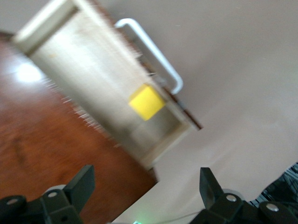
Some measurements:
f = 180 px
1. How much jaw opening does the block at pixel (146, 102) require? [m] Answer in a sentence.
A gripper closing on the block at pixel (146, 102) needs an opening of about 0.054m.
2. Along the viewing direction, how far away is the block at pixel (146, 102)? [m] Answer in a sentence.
The camera is separated from the block at pixel (146, 102) by 0.350m.
